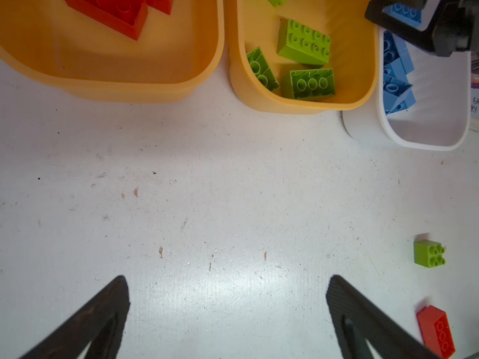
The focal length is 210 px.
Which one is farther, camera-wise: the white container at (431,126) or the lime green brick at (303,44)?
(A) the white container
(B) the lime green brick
A
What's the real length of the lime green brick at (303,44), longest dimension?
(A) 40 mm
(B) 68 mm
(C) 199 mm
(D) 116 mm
B
